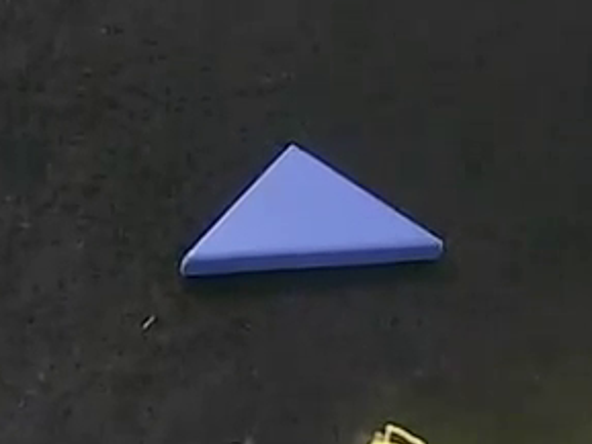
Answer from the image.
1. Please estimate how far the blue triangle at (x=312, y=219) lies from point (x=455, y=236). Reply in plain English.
Estimated: 43 millimeters.
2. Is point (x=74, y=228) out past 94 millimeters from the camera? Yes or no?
Yes.
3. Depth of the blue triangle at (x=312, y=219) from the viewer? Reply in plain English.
That's 234 millimeters.
